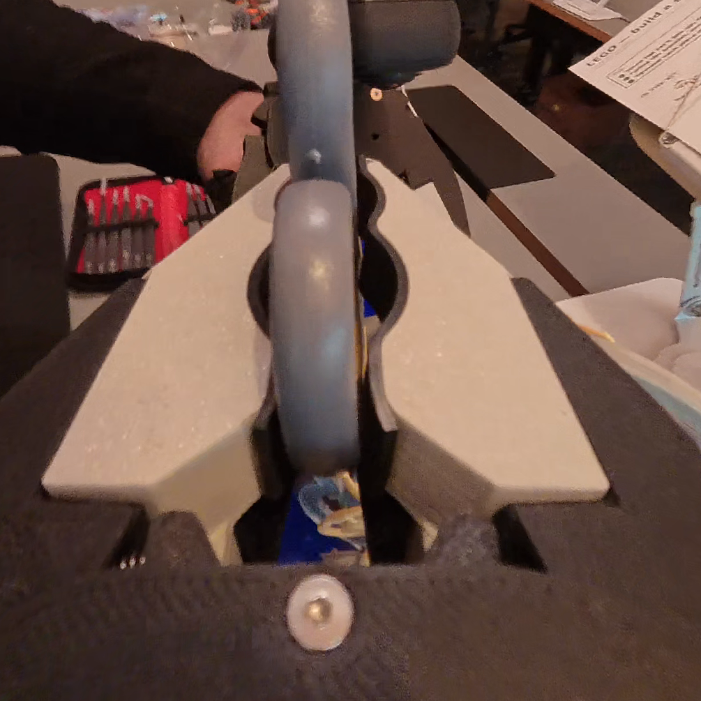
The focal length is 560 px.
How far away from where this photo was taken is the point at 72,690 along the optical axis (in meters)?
0.05

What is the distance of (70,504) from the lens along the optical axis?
0.07 m

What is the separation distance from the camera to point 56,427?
72 millimetres

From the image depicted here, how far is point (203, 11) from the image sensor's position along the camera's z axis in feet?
3.81

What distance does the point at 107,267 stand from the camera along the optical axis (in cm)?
49.0

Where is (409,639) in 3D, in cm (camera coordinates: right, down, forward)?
(0.5, 2.3, 5.5)

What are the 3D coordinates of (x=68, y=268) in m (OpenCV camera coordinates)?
(-0.251, -0.078, 0.483)

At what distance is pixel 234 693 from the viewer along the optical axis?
0.05m

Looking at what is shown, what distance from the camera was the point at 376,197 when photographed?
0.11 metres

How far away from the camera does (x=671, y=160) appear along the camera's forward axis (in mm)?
381

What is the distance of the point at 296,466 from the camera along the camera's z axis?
0.08 metres

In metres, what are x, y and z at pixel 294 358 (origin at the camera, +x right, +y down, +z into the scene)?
(-0.007, 0.000, 0.074)
